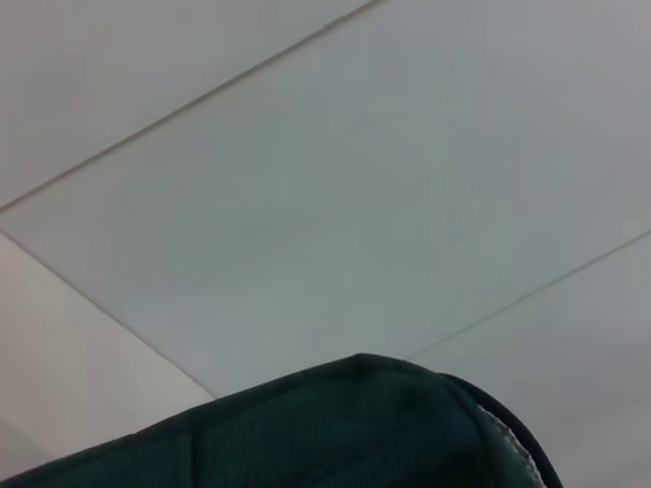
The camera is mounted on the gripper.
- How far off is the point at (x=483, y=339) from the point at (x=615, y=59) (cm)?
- 30.3 cm
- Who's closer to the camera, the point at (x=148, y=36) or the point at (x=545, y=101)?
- the point at (x=148, y=36)
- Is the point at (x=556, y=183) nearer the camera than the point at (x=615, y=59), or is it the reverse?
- the point at (x=615, y=59)
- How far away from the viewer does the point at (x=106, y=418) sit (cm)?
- 46.3 cm
